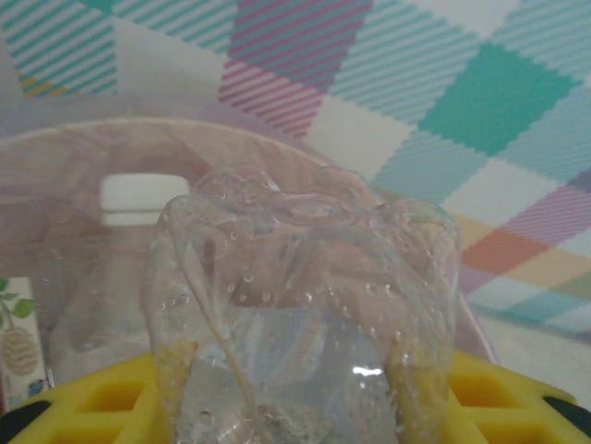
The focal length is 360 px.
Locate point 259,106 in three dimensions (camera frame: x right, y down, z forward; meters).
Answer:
(-0.027, -0.104, 0.325)

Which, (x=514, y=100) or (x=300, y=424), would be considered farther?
(x=514, y=100)

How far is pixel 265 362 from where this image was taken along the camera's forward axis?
0.065m

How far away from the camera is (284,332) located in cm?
6.8

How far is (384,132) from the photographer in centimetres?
33.5

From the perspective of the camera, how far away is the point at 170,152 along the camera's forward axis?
17.8cm

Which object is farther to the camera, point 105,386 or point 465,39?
point 465,39

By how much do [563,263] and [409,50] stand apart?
1.288 ft

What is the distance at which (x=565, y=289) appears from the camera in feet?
1.758

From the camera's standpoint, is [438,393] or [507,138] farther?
[507,138]

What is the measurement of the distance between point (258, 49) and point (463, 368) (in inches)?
10.73

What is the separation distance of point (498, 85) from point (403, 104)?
2.89 inches

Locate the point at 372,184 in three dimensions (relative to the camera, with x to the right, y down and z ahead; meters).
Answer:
(0.089, -0.042, 0.394)

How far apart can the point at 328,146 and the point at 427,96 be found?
0.326 feet

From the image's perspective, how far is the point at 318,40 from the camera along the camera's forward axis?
0.271 metres

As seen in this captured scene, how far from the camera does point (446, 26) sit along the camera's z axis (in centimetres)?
25.3

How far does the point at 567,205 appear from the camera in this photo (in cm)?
38.9

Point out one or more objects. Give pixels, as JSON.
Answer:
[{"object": "clear bottle", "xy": [305, 305]}]
